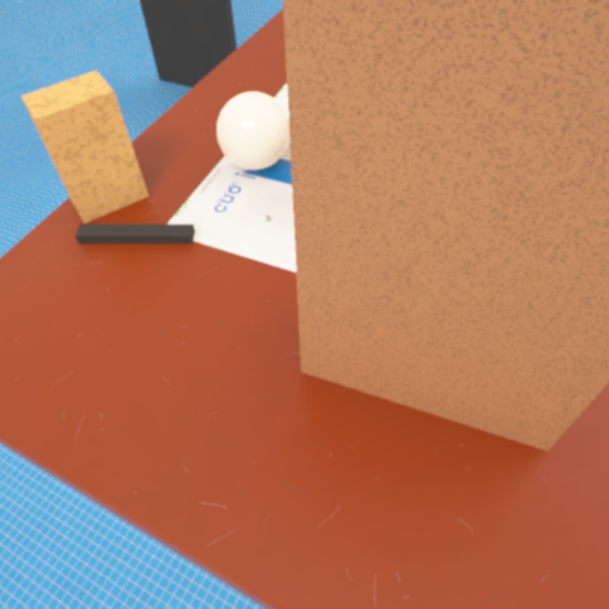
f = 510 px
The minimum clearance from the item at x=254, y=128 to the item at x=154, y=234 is 2.5in.
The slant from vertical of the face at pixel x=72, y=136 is 0°.
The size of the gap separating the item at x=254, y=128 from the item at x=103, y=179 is 2.5in.
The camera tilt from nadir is 38°.
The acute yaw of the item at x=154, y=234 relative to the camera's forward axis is 86°.
